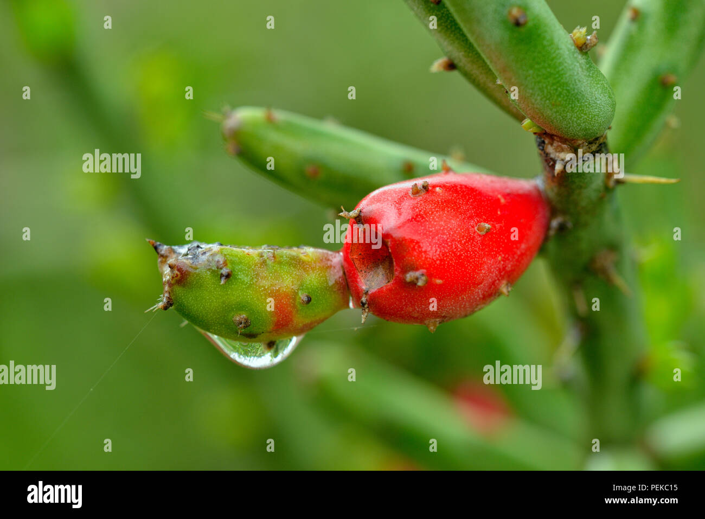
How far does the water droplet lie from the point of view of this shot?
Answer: around 79 millimetres
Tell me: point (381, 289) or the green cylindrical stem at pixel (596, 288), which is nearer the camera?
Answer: point (381, 289)
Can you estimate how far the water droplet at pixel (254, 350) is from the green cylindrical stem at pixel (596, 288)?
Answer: around 33 millimetres
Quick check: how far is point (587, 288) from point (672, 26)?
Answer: around 24 millimetres
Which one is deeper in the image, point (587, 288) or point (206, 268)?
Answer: point (587, 288)
